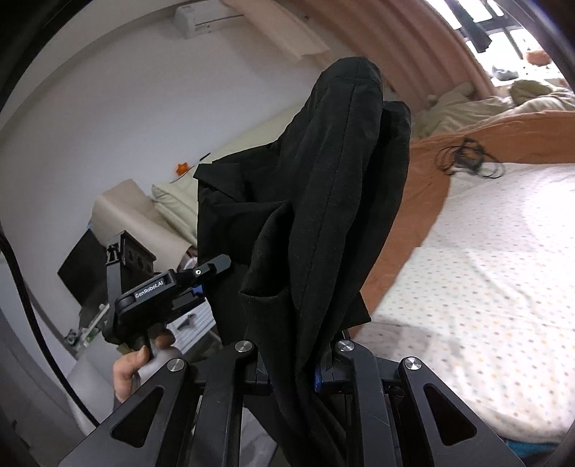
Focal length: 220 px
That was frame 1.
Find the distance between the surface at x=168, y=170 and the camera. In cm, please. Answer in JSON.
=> {"answer_cm": 93.2}
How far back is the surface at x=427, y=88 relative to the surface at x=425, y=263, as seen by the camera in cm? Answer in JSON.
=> {"answer_cm": 55.6}
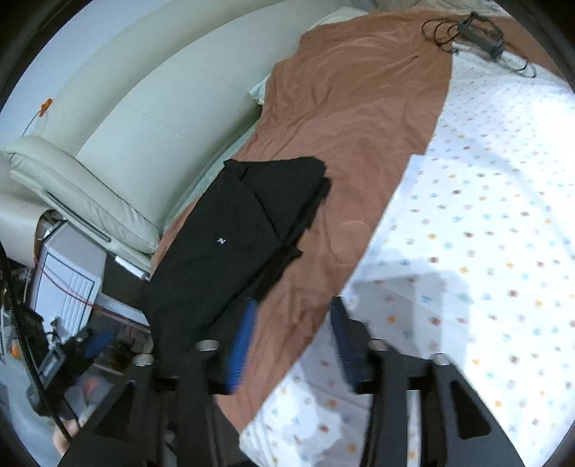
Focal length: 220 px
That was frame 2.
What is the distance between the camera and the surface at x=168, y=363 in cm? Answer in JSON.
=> {"answer_cm": 6.4}
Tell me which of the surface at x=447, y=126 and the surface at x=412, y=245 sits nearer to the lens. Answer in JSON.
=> {"answer": "surface at x=412, y=245"}
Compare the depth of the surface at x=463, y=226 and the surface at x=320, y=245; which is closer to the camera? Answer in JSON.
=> {"answer": "surface at x=463, y=226"}
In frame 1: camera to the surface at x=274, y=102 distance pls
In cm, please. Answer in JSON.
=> {"answer_cm": 118.0}
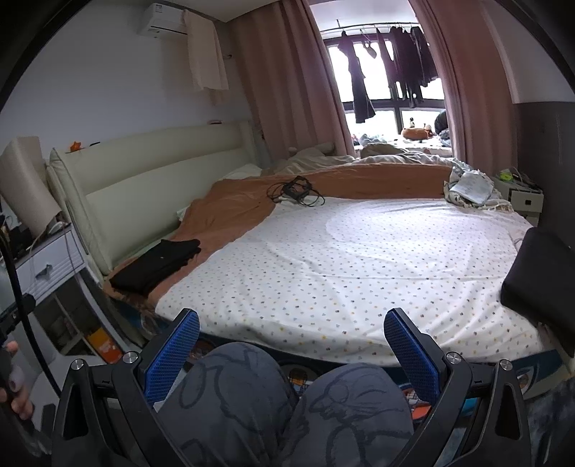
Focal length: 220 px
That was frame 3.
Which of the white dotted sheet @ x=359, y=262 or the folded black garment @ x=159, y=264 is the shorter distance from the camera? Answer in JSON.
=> {"answer": "white dotted sheet"}
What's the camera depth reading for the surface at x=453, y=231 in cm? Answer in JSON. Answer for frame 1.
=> {"answer_cm": 53.4}
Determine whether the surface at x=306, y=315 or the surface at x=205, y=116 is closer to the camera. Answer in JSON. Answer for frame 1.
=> {"answer": "surface at x=306, y=315"}
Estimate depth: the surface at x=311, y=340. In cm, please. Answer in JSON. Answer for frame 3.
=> {"answer_cm": 38.1}
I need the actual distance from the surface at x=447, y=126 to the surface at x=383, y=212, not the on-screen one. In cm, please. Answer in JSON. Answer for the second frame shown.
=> {"answer_cm": 16.5}
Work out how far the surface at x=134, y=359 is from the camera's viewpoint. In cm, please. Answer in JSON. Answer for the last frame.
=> {"answer_cm": 6.2}
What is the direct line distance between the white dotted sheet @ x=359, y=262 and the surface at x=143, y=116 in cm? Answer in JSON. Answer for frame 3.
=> {"answer_cm": 157.9}
